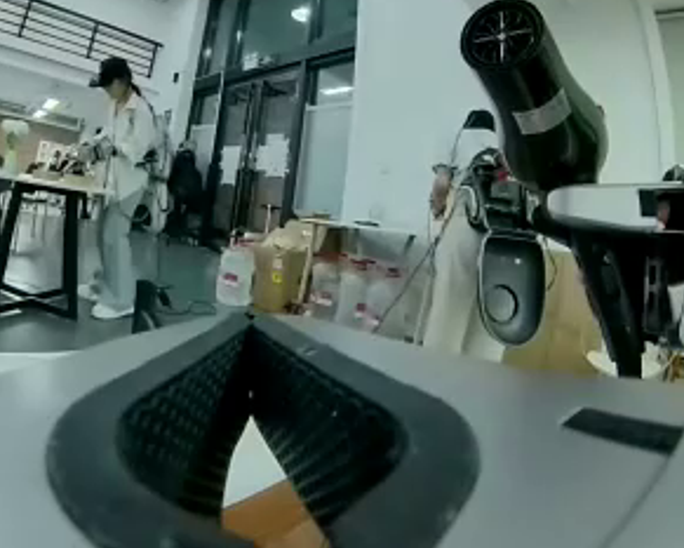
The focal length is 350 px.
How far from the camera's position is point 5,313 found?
137.1cm

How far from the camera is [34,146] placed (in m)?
5.90

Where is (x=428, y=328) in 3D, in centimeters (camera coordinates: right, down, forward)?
(46.2, 29.5, 202.3)

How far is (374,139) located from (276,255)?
1272mm

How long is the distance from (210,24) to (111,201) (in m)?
4.90

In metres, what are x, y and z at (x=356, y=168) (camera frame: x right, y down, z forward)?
(0.144, -0.892, 3.000)

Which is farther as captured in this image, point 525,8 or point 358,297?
point 358,297

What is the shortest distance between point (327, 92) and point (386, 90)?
3.523ft

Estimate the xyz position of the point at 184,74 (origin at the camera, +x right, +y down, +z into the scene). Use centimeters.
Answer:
(-252.1, -318.5, 468.1)

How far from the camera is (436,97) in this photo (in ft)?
8.34

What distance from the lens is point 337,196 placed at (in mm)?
3564

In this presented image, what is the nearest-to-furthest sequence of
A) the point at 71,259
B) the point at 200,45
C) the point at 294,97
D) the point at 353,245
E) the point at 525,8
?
the point at 525,8, the point at 71,259, the point at 353,245, the point at 294,97, the point at 200,45

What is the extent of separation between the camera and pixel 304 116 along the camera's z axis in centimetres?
368.8

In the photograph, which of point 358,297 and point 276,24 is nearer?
point 358,297

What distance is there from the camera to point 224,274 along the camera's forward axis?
263.2 centimetres

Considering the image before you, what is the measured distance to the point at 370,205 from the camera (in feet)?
9.69

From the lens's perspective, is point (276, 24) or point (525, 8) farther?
point (276, 24)

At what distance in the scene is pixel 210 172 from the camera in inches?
182.59

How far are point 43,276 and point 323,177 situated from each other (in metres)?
2.77

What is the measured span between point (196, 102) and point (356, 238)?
4100 mm

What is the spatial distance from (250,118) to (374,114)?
2040mm

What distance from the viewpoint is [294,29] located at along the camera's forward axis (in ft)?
12.32

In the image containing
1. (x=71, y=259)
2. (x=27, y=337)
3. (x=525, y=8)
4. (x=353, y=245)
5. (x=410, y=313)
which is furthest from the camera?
(x=353, y=245)
